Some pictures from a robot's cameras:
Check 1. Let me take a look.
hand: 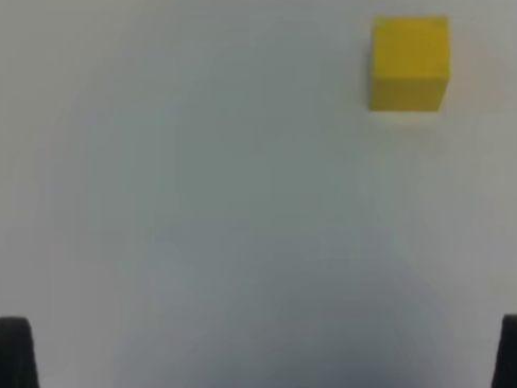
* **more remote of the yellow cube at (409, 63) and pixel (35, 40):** pixel (35, 40)
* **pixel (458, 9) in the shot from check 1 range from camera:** 41.5 cm
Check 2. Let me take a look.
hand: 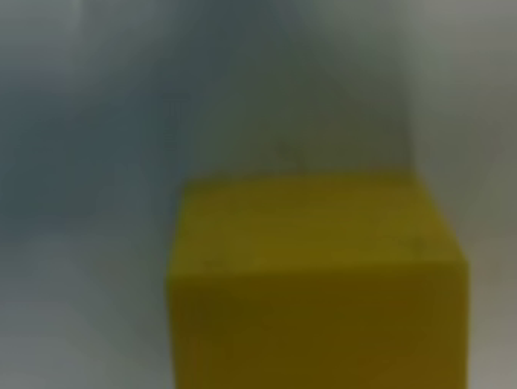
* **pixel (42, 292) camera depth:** 18.2 cm
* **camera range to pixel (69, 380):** 18.9 cm
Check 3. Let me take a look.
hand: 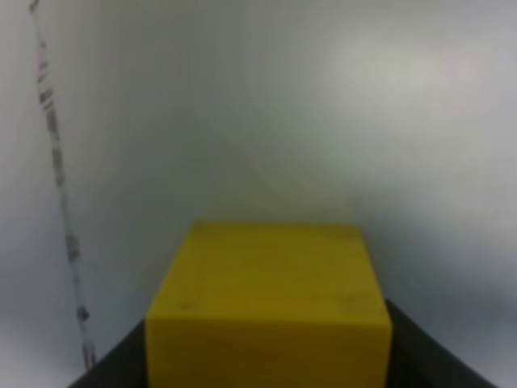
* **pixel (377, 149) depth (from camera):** 11.8 cm
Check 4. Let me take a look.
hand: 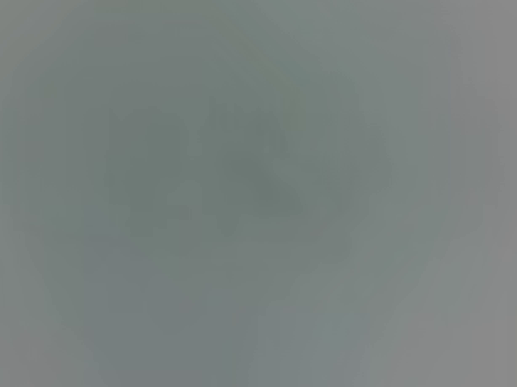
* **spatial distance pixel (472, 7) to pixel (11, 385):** 26.7 cm
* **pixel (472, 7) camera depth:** 47.9 cm
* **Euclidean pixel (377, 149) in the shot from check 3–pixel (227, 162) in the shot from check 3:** 3.7 cm
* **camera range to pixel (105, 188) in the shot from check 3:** 12.7 cm
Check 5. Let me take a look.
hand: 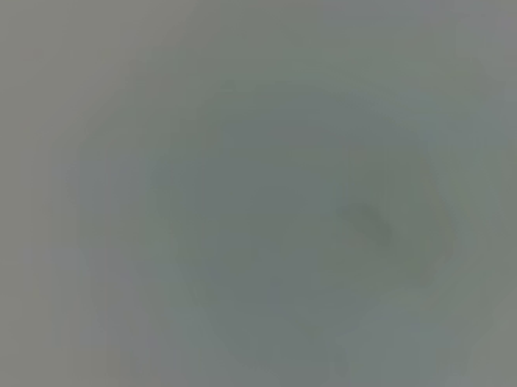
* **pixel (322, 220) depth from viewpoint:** 42.8 cm
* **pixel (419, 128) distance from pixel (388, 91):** 2.8 cm
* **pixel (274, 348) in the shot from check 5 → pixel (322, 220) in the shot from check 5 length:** 6.7 cm
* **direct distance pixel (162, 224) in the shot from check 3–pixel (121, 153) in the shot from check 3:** 2.1 cm
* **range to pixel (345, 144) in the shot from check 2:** 17.4 cm
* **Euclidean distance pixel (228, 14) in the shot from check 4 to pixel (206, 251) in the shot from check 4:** 12.8 cm
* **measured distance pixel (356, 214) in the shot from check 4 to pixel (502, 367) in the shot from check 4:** 8.2 cm
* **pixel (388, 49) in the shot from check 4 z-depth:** 46.5 cm
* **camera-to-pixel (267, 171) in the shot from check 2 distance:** 17.5 cm
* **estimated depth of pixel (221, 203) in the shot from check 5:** 43.9 cm
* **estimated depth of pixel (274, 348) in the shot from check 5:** 39.2 cm
